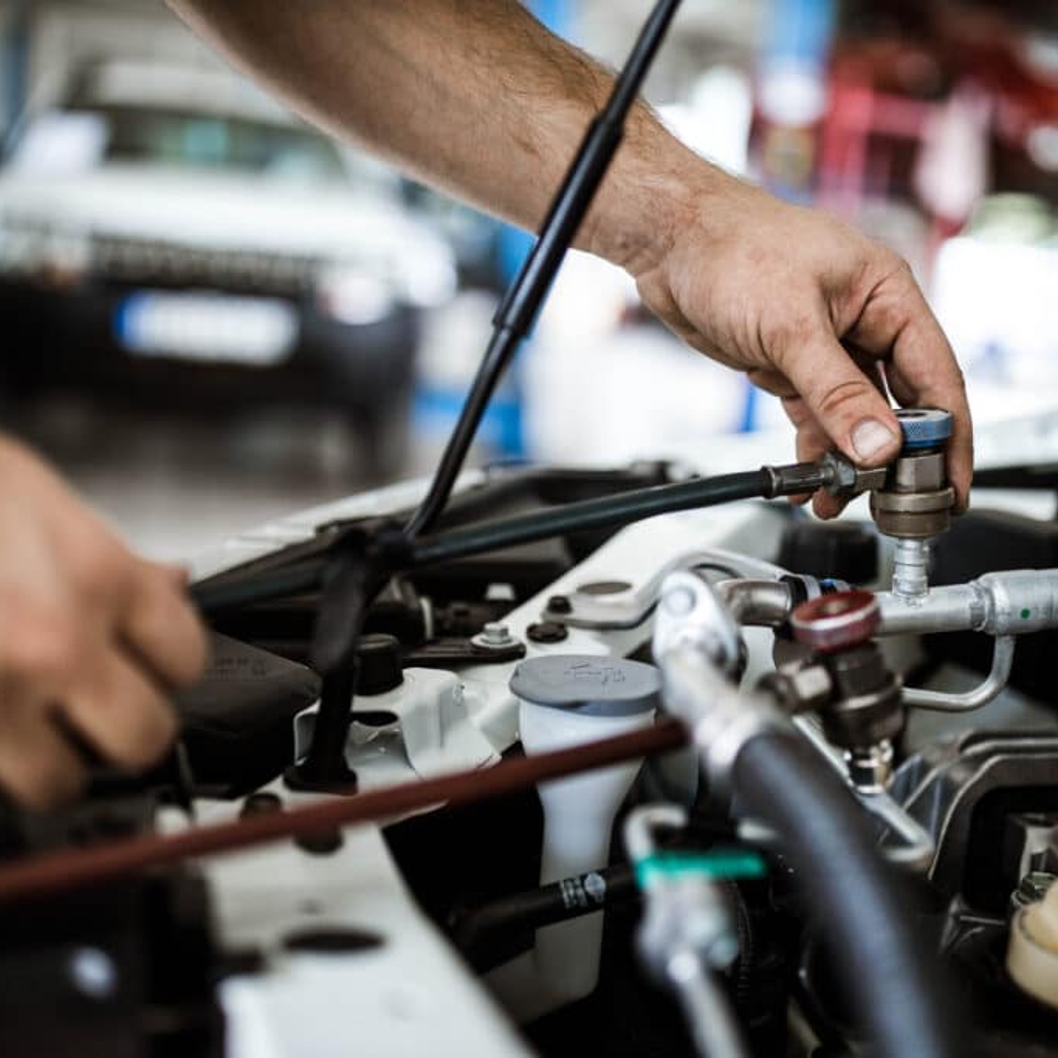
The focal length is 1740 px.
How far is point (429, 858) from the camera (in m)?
1.25
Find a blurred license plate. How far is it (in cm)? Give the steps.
Pixel: (206, 327)
Edges: (115, 322), (296, 332)
Span in the image = √((296 - 115)² + (332 - 322)²) = 181 px
Actual span ≈ 48.7 cm
Distance from the camera = focal length · actual span / span in the image = 1740 · 48.7 / 181 = 468.2 cm
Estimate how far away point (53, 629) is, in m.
0.90
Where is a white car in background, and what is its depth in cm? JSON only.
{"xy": [189, 257], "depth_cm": 463.2}
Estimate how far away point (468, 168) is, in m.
1.57
